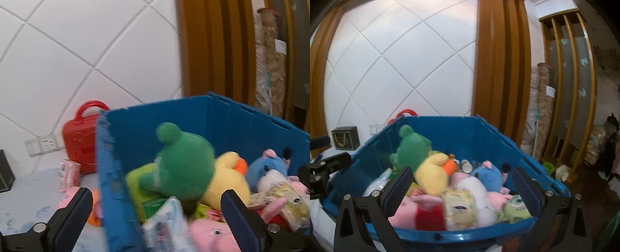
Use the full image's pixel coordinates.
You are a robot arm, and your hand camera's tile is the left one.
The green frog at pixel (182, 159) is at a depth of 27.8 cm.
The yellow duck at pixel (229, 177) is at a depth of 26.6 cm.
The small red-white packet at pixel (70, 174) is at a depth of 61.2 cm.
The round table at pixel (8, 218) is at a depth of 46.2 cm.
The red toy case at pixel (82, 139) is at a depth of 67.4 cm.
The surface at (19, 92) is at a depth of 64.8 cm.
